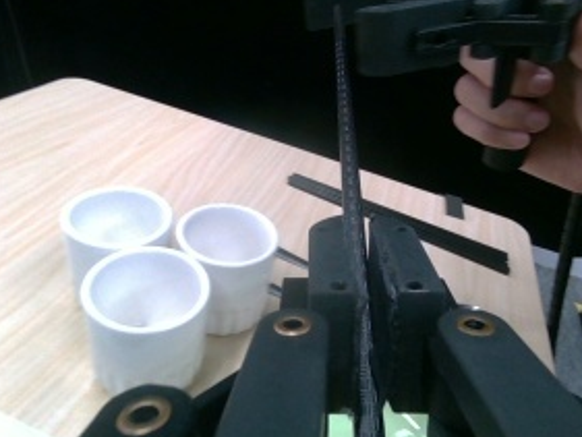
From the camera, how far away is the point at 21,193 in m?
0.390

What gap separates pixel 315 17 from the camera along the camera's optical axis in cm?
23.4

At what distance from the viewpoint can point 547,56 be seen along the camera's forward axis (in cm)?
16.4

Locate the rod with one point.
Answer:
[346, 133]

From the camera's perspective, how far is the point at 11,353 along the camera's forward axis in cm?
27.0

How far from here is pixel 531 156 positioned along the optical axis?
26.3cm

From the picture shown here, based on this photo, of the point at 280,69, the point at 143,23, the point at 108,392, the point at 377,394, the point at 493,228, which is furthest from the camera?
the point at 143,23

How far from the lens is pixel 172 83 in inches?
48.85

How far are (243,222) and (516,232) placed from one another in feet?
1.115

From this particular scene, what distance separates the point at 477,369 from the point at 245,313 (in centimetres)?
24.7

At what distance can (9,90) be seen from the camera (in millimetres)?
1395

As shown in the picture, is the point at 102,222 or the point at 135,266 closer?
the point at 135,266

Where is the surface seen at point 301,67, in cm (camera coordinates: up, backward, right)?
(36.3, -108.3, 2.6)

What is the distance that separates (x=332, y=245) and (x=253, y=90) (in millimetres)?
1124

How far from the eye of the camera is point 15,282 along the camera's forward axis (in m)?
0.312

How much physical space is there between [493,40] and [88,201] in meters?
0.247

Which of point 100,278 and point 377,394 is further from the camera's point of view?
point 100,278

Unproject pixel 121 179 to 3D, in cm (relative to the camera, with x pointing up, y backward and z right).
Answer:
(3.7, -43.3, -16.0)
